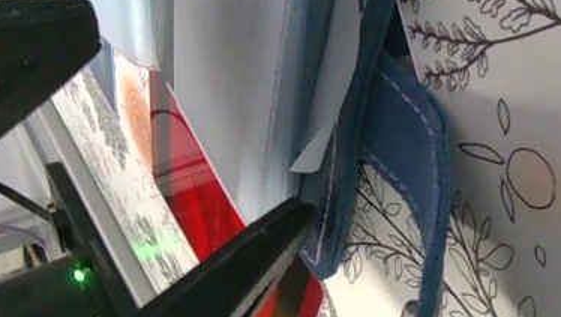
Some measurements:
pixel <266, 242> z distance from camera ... 0.117 m
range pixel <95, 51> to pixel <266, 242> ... 0.067 m
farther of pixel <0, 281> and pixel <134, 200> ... pixel <0, 281>
